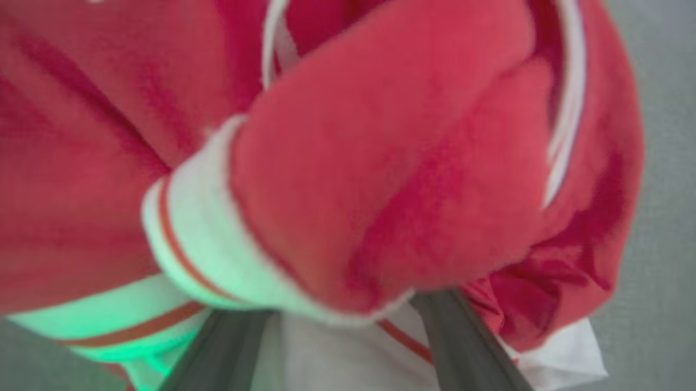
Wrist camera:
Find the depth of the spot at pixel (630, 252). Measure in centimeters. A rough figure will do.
14 cm
